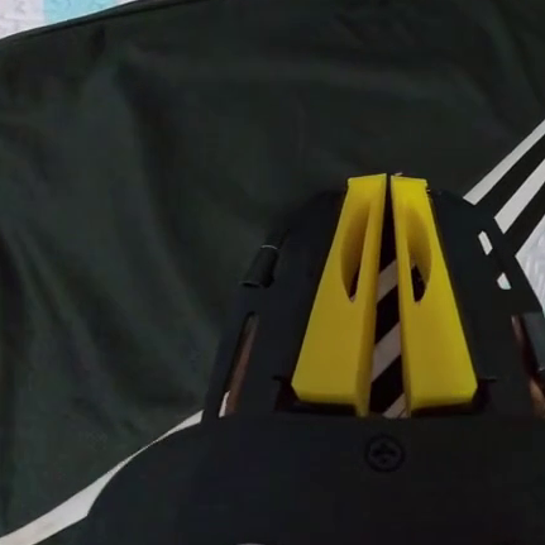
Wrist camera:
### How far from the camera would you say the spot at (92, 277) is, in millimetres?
205 mm.

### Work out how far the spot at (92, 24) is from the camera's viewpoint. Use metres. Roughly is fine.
0.23 m.

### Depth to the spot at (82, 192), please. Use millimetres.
214 mm.

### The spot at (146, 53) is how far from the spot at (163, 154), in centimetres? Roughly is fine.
9 cm.

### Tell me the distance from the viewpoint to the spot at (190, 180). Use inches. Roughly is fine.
9 in.

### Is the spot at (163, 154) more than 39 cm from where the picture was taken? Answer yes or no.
No.

